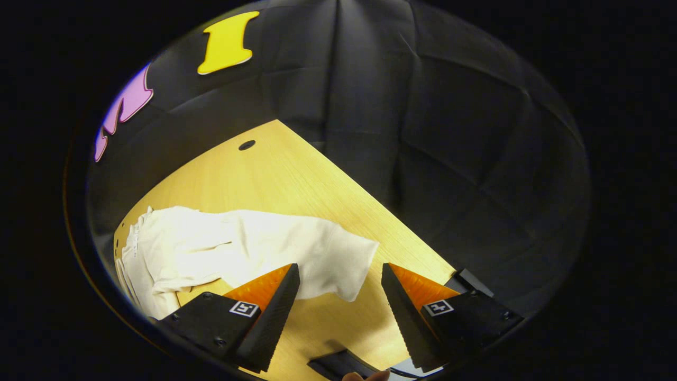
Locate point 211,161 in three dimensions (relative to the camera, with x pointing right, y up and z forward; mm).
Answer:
(-385, 113, 397)

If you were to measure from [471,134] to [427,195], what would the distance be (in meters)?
0.29

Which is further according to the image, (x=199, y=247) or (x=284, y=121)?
(x=284, y=121)

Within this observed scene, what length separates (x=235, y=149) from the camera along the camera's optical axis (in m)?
0.42

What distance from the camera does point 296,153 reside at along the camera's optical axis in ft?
1.18

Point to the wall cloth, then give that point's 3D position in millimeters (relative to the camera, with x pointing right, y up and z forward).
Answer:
(449, 132), at (307, 196, 369)

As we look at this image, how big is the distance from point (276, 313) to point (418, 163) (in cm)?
56.4

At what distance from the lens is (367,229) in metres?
0.21

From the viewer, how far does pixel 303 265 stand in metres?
0.18

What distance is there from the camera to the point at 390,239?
195mm

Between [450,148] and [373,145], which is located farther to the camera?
[373,145]

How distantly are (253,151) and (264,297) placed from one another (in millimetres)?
416

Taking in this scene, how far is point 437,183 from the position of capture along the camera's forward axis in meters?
0.48

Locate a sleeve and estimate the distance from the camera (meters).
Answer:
(296, 248), 0.195 meters

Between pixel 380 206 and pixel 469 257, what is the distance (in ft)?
1.74

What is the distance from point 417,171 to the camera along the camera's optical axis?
526 mm

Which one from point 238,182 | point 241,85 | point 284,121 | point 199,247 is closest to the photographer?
point 199,247

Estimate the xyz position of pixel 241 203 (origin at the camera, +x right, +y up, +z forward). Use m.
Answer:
(-0.170, -0.017, 0.260)

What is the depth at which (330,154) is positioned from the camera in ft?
2.31
